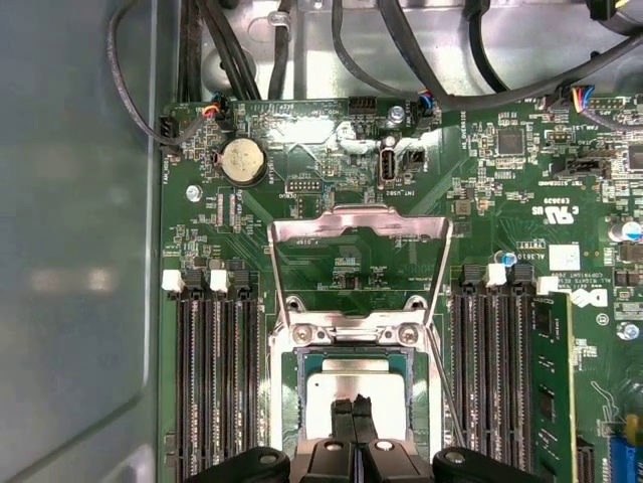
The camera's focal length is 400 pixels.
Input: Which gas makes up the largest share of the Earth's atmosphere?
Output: Nitrogen makes up the largest share of the Earth's atmosphere.
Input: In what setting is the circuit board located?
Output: The circuit board is mounted inside a grey metal chassis.
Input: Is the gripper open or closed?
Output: Closed, or nearly so
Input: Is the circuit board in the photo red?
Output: No, the circuit board is green.
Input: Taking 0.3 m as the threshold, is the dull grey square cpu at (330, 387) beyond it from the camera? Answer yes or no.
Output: No.
